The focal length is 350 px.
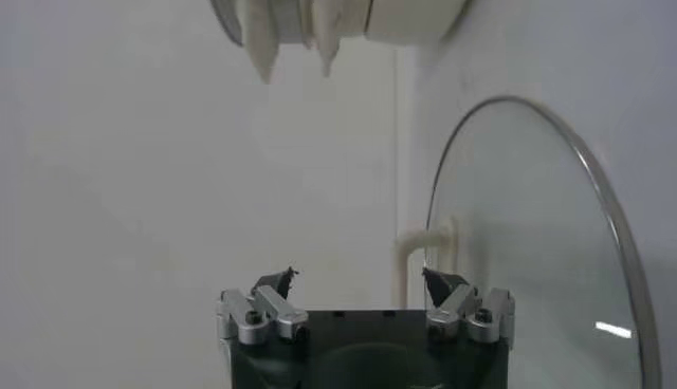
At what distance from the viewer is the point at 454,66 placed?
34.6 centimetres

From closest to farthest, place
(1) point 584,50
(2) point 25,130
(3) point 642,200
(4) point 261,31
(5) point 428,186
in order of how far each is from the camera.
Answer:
(3) point 642,200 < (1) point 584,50 < (4) point 261,31 < (5) point 428,186 < (2) point 25,130

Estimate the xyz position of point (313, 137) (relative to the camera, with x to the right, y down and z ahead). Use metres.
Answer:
(-0.046, -0.102, 0.612)

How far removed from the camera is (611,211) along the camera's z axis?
0.511 ft

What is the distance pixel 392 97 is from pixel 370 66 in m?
0.074

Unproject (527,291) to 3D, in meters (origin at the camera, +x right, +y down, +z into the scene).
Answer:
(0.117, 0.059, 0.215)

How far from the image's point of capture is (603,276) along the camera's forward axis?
0.159 metres

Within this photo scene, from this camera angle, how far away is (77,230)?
0.557 meters

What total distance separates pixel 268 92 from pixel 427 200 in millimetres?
346

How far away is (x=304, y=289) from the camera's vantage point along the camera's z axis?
59.5cm

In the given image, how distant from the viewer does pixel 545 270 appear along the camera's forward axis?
199 millimetres

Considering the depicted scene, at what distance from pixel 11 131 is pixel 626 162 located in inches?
30.08

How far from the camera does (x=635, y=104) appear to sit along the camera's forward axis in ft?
0.485

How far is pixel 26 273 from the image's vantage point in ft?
1.787

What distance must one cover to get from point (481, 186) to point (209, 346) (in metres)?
0.507

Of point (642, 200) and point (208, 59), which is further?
point (208, 59)

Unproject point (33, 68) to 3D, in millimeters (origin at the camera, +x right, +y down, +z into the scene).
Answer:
(-492, -205, 553)

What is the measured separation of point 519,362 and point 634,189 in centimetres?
13.0

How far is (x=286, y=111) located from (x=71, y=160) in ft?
1.171

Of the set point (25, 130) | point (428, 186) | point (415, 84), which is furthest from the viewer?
point (25, 130)

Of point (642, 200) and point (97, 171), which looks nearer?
point (642, 200)

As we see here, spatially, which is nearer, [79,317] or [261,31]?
[261,31]

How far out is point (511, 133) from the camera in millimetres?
239
